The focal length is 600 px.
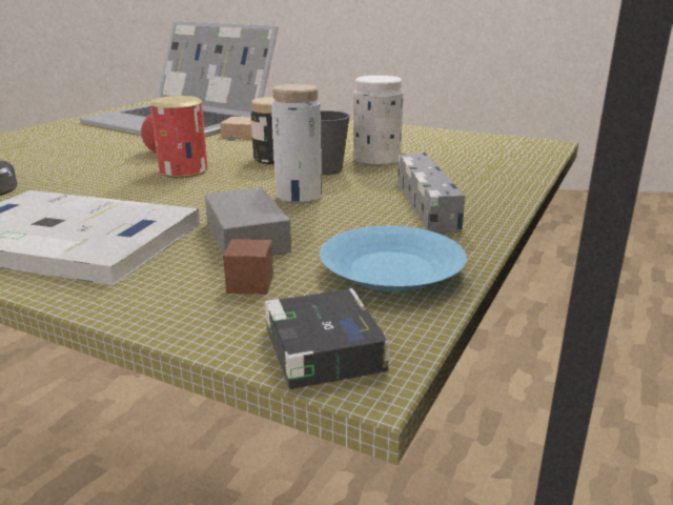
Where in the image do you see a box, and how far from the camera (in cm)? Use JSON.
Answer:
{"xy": [431, 193], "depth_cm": 69.5}

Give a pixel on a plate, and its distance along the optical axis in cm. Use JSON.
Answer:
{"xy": [392, 257], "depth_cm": 63.2}

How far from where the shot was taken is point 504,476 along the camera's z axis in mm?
1621

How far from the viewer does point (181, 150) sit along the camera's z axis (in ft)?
2.908

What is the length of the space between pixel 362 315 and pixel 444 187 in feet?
0.948

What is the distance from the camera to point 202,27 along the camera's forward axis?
1.345m

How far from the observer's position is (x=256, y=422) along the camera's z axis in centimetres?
182.4

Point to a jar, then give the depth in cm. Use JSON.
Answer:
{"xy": [297, 143], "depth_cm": 75.8}

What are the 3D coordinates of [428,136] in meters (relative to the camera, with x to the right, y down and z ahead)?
(0.175, -0.220, 1.145)

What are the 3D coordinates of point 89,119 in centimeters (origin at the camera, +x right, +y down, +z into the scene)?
(-50.8, -27.4, 124.4)

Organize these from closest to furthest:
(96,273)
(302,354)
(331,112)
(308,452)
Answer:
1. (302,354)
2. (96,273)
3. (331,112)
4. (308,452)

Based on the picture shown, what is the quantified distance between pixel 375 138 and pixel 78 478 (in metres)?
1.286

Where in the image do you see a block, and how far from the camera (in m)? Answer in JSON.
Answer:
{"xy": [248, 266], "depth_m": 0.556}

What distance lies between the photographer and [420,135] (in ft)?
3.783

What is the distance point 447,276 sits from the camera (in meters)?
0.552

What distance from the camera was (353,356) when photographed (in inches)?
17.23

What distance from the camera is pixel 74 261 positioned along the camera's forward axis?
58.9cm

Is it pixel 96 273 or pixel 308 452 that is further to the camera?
pixel 308 452

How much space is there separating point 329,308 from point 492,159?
606mm

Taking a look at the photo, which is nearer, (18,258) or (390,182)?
(18,258)

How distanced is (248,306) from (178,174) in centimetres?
42.1
